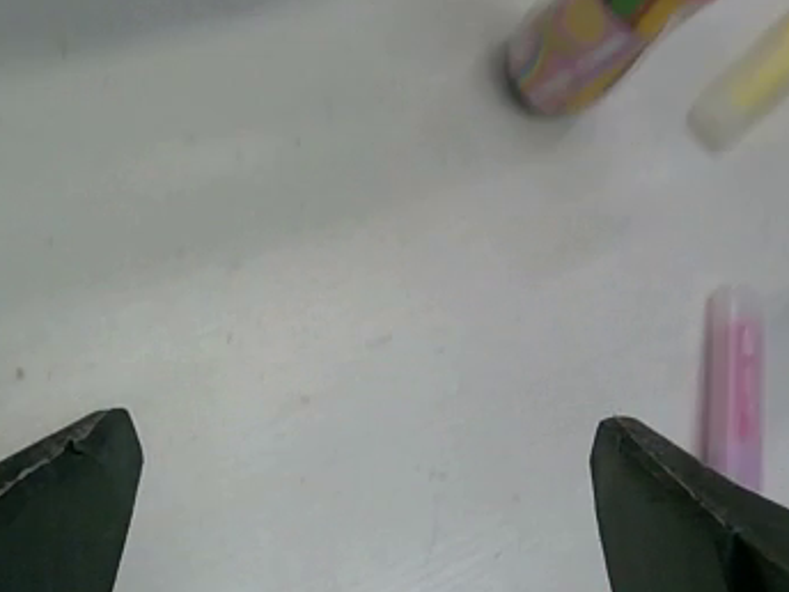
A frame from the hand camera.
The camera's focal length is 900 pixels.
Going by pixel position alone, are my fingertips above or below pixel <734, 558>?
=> In the image, the fingertips are above pixel <734, 558>.
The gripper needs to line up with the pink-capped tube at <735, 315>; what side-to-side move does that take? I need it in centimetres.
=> Close to 16 centimeters right.
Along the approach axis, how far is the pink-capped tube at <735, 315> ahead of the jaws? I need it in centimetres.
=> 18 centimeters more.
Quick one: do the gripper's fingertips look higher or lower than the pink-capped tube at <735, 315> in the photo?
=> The gripper's fingertips are lower in the photo.
